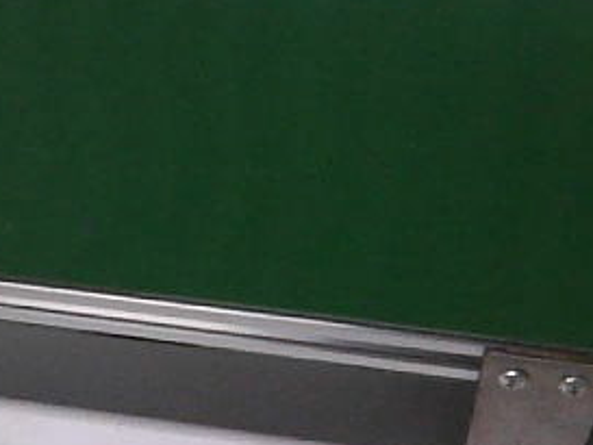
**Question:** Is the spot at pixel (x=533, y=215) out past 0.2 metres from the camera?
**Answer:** Yes

